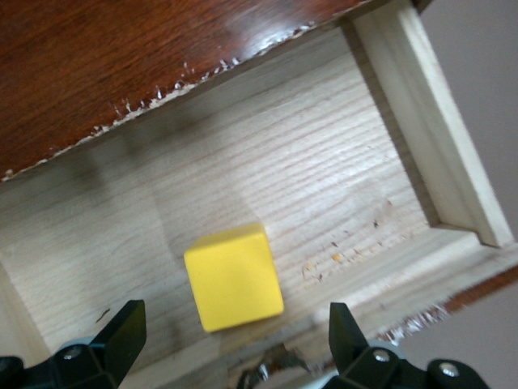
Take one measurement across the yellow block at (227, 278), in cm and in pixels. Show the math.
Real size ≈ 4.8 cm
Opposite edges: (192, 288), (274, 266)
Size in pixels = √((274 − 192)² + (288 − 266)²) = 85 px
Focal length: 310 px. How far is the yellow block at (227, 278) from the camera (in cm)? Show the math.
Depth = focal length × real size ÷ size in pixels = 310 × 4.8 ÷ 85 = 17.5 cm
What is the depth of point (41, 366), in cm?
10.5
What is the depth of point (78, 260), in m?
0.225
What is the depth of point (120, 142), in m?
0.222
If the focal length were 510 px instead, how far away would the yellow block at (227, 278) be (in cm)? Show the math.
Depth = focal length × real size ÷ size in pixels = 510 × 4.8 ÷ 85 = 28.8 cm
